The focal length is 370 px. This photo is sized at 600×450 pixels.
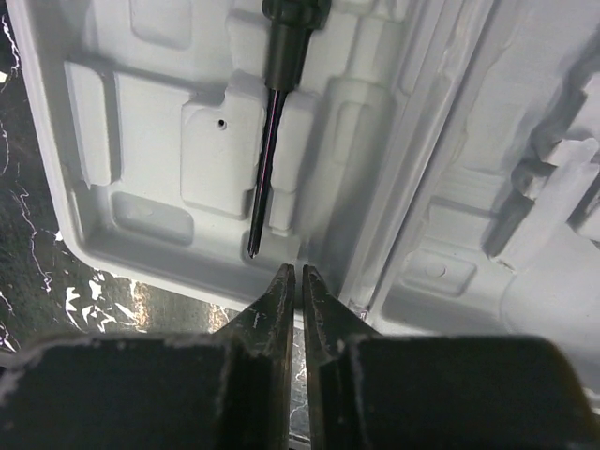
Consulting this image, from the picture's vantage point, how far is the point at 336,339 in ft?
0.258

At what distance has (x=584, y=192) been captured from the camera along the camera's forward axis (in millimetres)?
107

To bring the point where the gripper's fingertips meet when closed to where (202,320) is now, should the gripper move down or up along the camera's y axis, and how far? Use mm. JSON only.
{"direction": "down", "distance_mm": 30}

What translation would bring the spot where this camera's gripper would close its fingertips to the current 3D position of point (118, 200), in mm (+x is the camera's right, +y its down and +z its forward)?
(-76, -31, 4)

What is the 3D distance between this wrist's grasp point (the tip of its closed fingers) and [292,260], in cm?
0.8

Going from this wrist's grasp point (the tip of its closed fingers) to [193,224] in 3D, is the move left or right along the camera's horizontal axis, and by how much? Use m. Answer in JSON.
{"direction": "left", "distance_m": 0.044}

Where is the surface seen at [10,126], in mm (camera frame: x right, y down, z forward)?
(-125, -44, 155)

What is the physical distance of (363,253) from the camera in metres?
0.129

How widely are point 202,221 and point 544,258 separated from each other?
13.1 cm

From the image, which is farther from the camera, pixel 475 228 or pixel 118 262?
pixel 118 262

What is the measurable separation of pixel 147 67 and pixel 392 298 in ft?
0.398

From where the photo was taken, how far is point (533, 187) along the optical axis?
0.110 meters

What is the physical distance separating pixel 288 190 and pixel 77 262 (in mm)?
138

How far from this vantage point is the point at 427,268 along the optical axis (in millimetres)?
146

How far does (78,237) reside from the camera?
15.0 cm

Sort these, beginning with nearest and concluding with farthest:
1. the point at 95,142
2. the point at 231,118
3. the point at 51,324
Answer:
the point at 231,118, the point at 95,142, the point at 51,324

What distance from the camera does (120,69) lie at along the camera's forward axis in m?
0.119

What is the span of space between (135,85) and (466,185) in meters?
0.114

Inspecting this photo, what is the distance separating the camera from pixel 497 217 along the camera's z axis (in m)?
0.126

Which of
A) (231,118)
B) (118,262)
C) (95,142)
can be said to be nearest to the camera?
(231,118)

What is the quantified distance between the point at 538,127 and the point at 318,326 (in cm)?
8.7

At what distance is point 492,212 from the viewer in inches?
4.94

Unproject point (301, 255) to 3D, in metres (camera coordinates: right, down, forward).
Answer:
(-0.001, 0.011, 0.150)

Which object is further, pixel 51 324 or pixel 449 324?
pixel 51 324

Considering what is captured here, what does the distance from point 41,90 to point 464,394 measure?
14.3 centimetres

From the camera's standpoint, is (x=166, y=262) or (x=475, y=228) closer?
(x=475, y=228)

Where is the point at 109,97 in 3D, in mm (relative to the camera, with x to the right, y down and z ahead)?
(-65, -44, 122)
